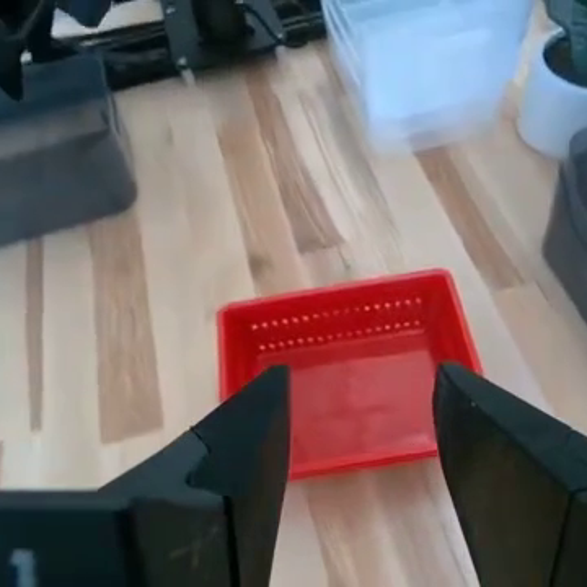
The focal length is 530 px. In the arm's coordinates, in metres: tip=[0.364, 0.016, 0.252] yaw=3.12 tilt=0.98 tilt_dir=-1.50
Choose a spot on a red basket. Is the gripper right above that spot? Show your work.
Red basket: at (362, 335)
Going straight down, the gripper lands at: (387, 574)
Error right in the image ≈ -0.006 m
Error up in the image ≈ 0.153 m
Image right, in the arm's axes = (cos(yaw), sin(yaw)) = (cos(3.12), sin(3.12)) = (-1.000, 0.022)
Image up, in the arm's axes = (-sin(yaw), cos(yaw)) = (-0.022, -1.000)
Move = error right × image right + error up × image up = -0.006 × (-1.000, 0.022) + 0.153 × (-0.022, -1.000) = (0.003, -0.153) m
Goal = tip + move = (0.364, 0.016) + (0.003, -0.153) = (0.367, -0.137) m
Distance to move = √(0.003² + (-0.153)²) = 0.153 m
Lined up (within 0.02 m)? 0.153 ≥ 0.02, so no
